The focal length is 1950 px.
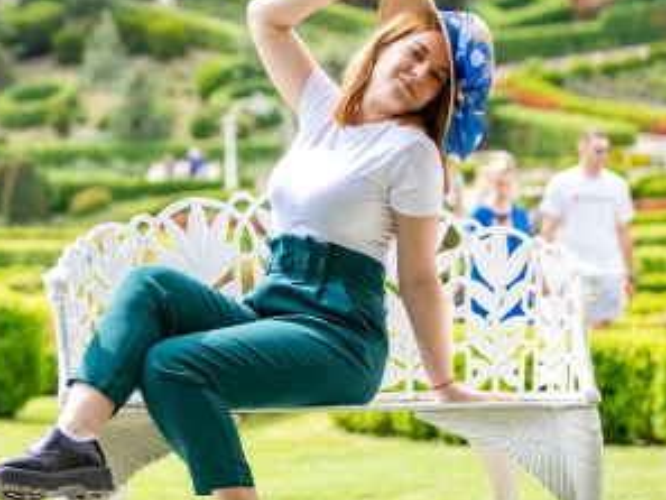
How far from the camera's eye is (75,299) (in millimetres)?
4654

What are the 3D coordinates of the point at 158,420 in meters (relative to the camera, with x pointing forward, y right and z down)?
(3.93, -0.35, 0.34)

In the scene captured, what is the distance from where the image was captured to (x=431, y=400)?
174 inches

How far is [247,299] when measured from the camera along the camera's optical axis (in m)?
4.27

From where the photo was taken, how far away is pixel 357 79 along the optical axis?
4.36 m

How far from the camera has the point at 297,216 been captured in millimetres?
4257

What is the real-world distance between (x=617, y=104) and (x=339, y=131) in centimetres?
4110

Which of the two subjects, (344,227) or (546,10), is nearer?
(344,227)

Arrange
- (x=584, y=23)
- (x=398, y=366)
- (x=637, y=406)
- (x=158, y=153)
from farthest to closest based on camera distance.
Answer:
(x=584, y=23) → (x=158, y=153) → (x=637, y=406) → (x=398, y=366)

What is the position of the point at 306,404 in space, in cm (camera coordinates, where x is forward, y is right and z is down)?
(417, -6, 33)

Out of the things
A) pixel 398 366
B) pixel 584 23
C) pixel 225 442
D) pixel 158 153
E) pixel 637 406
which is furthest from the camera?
pixel 584 23

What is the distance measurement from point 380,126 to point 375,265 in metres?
0.30

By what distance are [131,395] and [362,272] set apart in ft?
1.86

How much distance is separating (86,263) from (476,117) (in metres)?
1.08

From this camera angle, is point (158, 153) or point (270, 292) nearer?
point (270, 292)

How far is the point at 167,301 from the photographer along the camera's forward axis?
404cm

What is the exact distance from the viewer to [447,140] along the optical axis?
4486 millimetres

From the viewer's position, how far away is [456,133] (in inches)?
176

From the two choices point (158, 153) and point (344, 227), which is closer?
point (344, 227)

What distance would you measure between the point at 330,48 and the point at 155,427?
37162 millimetres

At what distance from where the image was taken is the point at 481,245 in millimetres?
5211

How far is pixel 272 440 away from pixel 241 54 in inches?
1512

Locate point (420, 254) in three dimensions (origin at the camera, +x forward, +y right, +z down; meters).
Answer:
(4.24, 0.19, 0.01)
